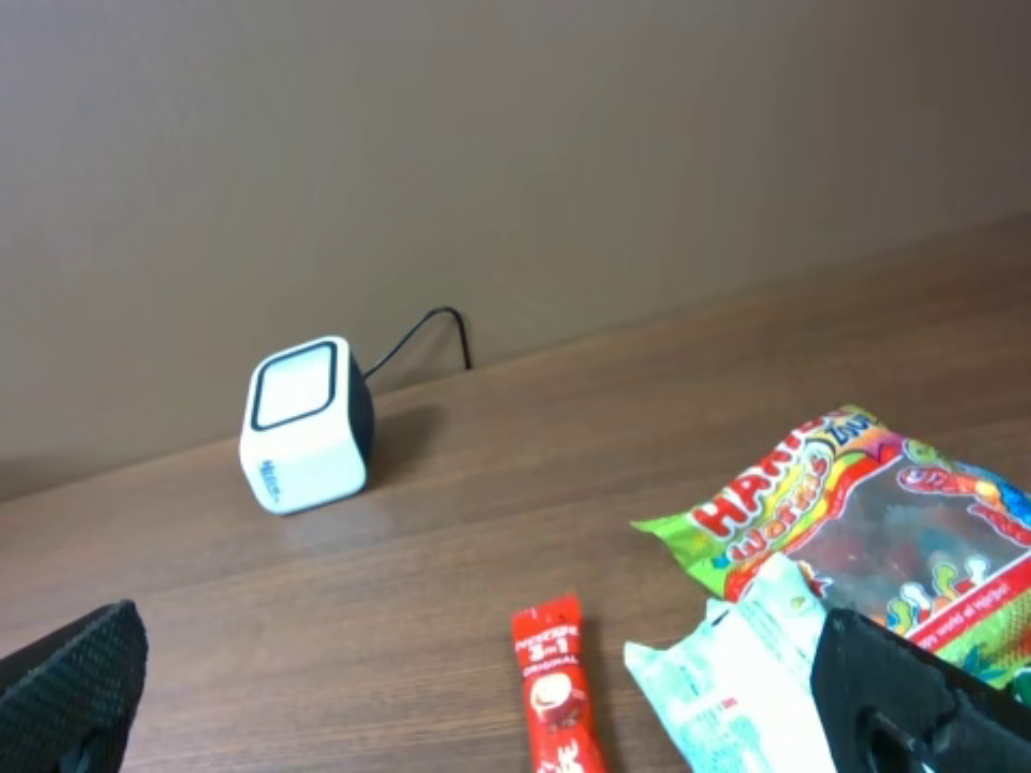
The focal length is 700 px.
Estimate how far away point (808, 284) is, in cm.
56.8
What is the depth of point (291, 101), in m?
0.552
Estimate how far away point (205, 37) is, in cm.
53.4
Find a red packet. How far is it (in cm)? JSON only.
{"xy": [544, 623], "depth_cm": 32.6}
